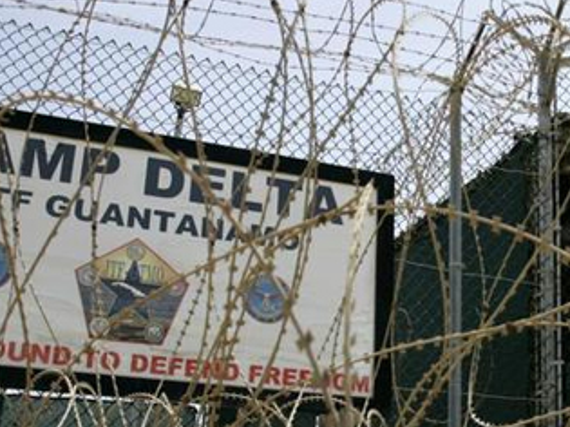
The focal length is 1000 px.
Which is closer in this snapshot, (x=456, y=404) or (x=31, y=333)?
(x=456, y=404)

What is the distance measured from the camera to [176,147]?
566cm

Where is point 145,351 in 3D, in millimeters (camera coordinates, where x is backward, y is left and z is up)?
(-5365, 725, -729)

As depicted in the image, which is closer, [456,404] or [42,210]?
[456,404]

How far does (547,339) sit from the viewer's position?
4967mm

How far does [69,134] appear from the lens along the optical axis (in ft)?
18.7

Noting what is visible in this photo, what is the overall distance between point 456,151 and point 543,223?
76 centimetres

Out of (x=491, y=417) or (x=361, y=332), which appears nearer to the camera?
(x=361, y=332)

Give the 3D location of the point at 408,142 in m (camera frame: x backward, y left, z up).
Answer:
(-2.92, -0.36, 0.21)

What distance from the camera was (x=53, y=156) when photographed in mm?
5651

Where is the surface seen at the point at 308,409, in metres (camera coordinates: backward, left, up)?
(-6.18, -0.15, -1.21)

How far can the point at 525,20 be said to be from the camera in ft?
10.2

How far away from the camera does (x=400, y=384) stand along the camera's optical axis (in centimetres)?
727

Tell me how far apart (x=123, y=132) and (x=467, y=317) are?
288 cm

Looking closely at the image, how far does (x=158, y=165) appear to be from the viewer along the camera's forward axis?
19.0 feet

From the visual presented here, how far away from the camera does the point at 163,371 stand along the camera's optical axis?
17.5 feet

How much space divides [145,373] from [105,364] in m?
0.23

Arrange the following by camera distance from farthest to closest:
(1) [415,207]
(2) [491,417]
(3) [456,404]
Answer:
(2) [491,417] > (3) [456,404] > (1) [415,207]

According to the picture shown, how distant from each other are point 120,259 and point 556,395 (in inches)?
95.1

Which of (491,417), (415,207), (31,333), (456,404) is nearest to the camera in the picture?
(415,207)

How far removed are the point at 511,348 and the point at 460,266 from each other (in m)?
2.30

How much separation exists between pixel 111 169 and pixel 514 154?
2.30m

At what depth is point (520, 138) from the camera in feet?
17.7
